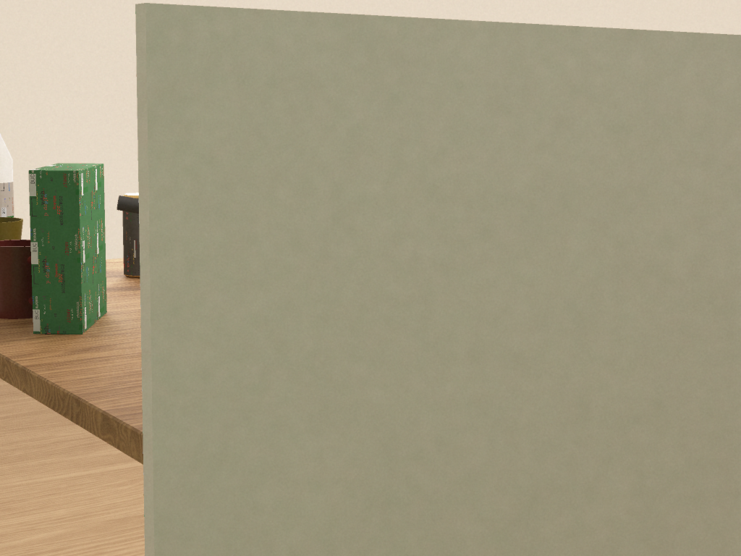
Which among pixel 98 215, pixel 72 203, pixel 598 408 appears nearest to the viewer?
pixel 598 408

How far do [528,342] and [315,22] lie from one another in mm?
411

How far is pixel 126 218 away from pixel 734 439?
1.002 metres

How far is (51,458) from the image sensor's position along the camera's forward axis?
11.927 ft

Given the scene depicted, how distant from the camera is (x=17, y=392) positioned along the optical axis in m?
4.418

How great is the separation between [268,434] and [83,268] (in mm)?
513

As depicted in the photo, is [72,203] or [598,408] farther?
[72,203]

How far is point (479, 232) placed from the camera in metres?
1.223

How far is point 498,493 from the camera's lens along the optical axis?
128.3cm

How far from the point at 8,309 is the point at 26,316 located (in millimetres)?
25

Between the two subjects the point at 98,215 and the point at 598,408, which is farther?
the point at 98,215

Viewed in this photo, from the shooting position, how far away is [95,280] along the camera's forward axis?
5.248 feet

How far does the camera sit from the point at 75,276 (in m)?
1.512

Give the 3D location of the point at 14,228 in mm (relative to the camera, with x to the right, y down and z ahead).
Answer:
(-543, -76, 1876)

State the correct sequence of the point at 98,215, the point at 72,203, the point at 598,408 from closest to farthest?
the point at 598,408 → the point at 72,203 → the point at 98,215

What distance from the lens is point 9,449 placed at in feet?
12.223

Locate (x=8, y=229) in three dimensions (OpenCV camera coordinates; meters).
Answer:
(-0.550, -0.074, 1.868)

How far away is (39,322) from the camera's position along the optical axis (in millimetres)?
1520

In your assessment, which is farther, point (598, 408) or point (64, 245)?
point (64, 245)

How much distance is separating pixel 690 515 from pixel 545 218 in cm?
44.2

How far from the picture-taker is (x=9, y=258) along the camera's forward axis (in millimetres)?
1609

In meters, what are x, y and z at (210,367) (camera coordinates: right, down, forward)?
(-0.139, 0.078, 1.070)

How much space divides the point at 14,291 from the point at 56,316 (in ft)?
0.422
